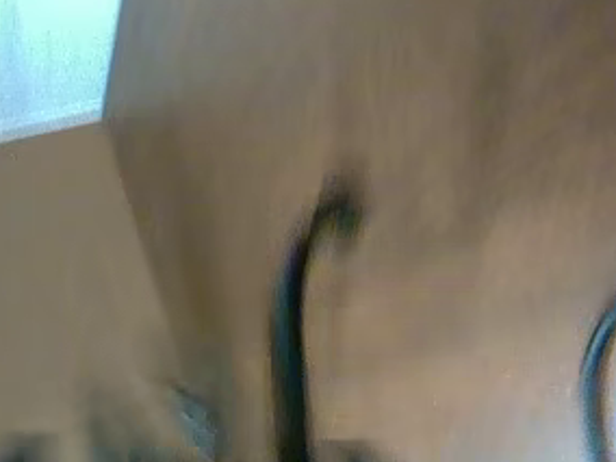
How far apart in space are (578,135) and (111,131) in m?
0.806

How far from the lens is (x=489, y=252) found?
0.335 metres

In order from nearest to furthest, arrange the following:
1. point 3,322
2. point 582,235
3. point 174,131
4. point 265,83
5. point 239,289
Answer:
point 582,235 → point 265,83 → point 239,289 → point 174,131 → point 3,322

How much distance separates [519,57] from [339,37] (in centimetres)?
13.2

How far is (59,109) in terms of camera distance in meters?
0.944

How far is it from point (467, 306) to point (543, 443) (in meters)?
0.068

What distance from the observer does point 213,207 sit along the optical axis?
66.3 cm

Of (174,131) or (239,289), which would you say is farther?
(174,131)

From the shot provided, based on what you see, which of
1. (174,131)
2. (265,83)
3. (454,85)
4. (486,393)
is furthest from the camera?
(174,131)

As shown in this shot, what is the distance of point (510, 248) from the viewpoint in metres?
0.321

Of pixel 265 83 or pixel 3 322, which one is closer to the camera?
pixel 265 83

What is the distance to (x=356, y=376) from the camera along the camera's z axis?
48.6 centimetres

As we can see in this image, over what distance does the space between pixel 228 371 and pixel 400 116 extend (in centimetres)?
45.8

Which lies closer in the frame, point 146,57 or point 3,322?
point 146,57

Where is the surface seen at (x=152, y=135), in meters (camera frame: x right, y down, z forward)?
(-0.178, -0.110, 0.789)

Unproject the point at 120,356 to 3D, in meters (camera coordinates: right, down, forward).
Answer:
(-0.253, 0.169, 0.926)

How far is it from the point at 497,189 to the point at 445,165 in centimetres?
3.4

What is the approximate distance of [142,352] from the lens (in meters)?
0.938

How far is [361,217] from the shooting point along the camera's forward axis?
42.6 cm

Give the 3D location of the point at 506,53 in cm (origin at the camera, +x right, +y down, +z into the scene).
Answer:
(7.7, -7.1, 29.3)

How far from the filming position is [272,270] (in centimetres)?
57.3

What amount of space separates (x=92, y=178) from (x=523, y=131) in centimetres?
79.2

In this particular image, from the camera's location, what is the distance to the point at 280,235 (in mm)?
537
